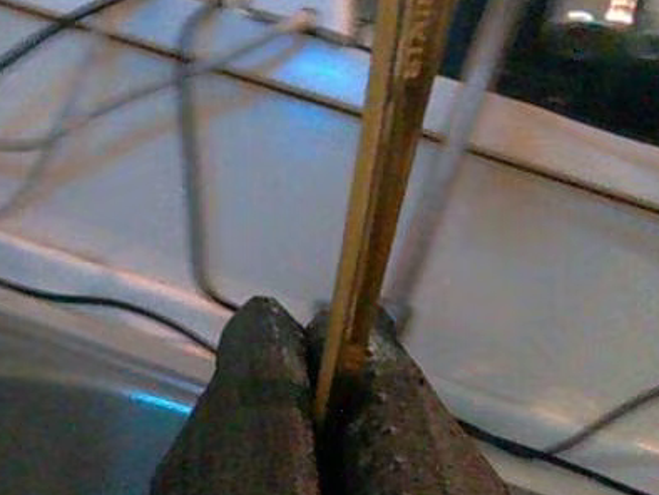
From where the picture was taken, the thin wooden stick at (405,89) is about 6.3 cm away.
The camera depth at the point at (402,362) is 7.6 cm.
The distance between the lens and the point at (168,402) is 40.0 cm.
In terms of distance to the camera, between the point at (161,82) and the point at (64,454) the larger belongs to the point at (161,82).
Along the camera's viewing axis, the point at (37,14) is 44.4 cm out.
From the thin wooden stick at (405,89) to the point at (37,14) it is 45.6 cm.
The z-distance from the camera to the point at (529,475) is 46.2 cm.
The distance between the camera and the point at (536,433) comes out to 48.7 cm.
